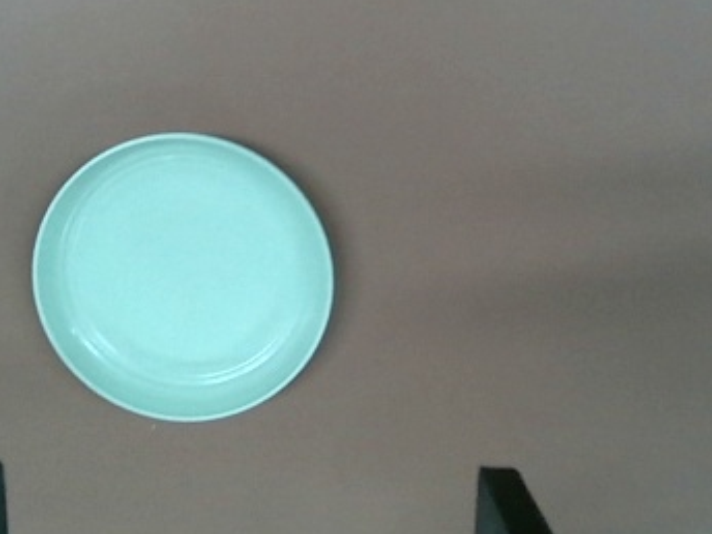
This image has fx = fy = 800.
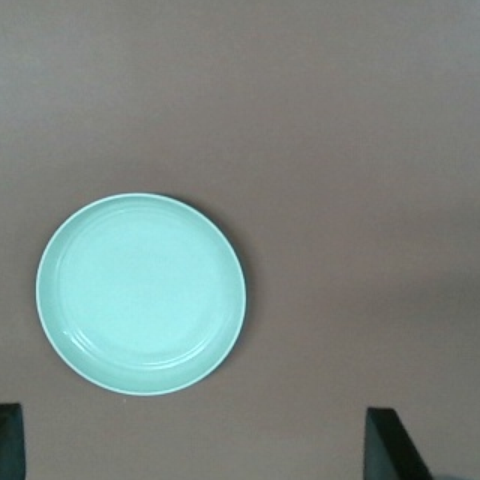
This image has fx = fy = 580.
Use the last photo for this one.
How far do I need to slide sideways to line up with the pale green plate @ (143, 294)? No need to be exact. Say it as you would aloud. Left three inches.
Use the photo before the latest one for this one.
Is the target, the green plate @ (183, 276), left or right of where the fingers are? Left.
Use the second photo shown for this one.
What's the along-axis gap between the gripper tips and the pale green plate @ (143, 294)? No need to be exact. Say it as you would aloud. Sixteen inches.
